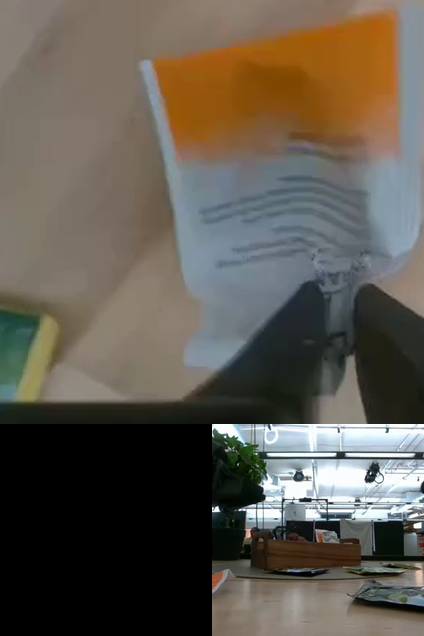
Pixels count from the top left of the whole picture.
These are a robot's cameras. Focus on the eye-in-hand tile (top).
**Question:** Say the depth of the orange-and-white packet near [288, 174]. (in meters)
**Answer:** 0.111 meters.

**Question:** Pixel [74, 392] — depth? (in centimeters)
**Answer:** 13.6 centimeters.

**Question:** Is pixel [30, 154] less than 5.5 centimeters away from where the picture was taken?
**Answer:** No.

